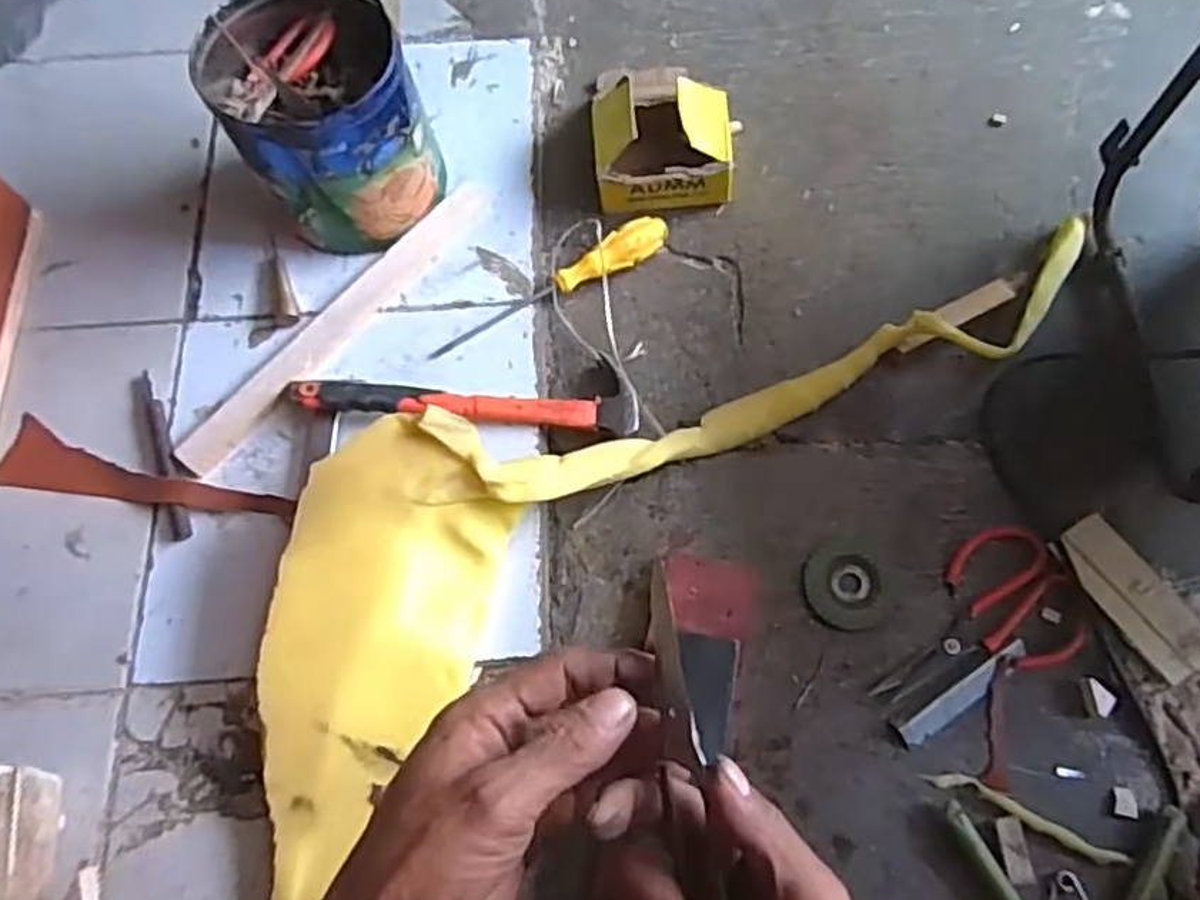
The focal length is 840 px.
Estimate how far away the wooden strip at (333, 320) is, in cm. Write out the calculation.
Edge pixels: (185, 468), (477, 192)
Actual span across the view ≈ 33.4 cm
Span in pixels = √((477 − 185)² + (468 − 192)²) = 402 px
Depth = focal length × actual span ÷ span in pixels = 840 × 33.4 ÷ 402 = 69.8 cm
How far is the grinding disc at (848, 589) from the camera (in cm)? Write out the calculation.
Edge pixels: (801, 587), (884, 587)
Actual span across the view ≈ 6.2 cm
Span in pixels = 884 − 801 = 83 px
Depth = focal length × actual span ÷ span in pixels = 840 × 6.2 ÷ 83 = 62.7 cm
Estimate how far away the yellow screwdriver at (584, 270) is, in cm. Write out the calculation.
Edge pixels: (437, 358), (659, 216)
Actual span across the view ≈ 22.2 cm
Span in pixels = √((659 − 437)² + (358 − 216)²) = 264 px
Depth = focal length × actual span ÷ span in pixels = 840 × 22.2 ÷ 264 = 70.6 cm
